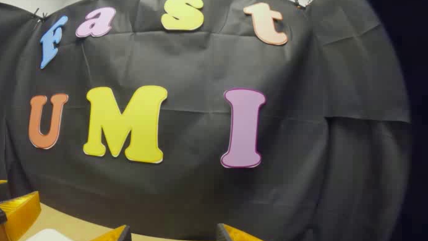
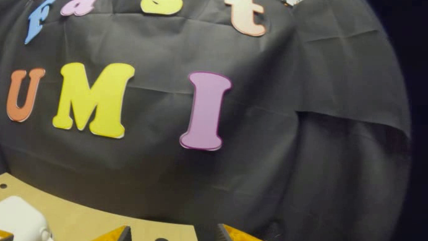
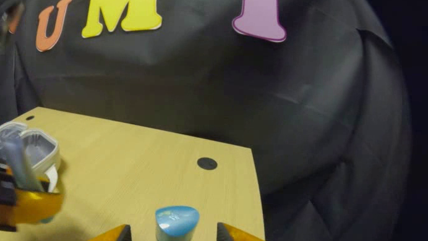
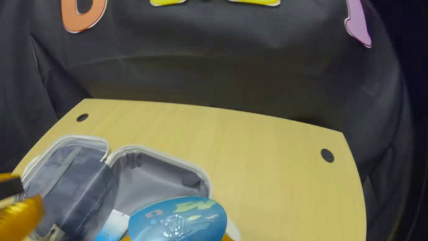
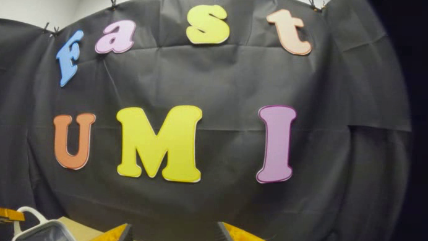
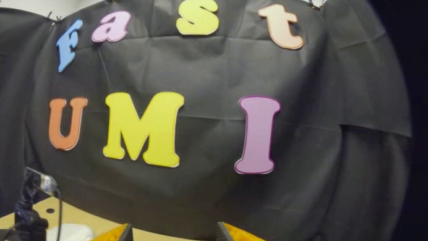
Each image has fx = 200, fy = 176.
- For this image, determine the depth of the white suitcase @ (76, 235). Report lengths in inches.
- about 21.5 inches
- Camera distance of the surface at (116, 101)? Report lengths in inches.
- about 31.0 inches
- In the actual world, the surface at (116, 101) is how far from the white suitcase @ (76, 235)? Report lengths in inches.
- about 26.8 inches
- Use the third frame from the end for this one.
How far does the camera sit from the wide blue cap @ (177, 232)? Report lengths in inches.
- about 3.3 inches
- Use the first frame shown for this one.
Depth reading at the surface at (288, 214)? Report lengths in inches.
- about 29.1 inches
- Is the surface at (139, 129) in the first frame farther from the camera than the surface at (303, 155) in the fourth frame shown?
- yep
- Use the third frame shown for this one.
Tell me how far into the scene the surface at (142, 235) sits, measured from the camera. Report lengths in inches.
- about 11.1 inches
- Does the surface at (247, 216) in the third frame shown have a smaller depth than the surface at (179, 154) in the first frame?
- yep
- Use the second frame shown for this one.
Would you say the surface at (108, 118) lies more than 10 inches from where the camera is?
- yep
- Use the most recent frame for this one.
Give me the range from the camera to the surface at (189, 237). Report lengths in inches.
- about 28.3 inches
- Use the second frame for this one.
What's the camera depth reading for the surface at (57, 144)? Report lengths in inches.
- about 24.9 inches
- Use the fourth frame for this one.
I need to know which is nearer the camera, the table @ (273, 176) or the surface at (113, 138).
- the table @ (273, 176)
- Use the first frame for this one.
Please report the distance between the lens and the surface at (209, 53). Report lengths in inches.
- about 30.3 inches
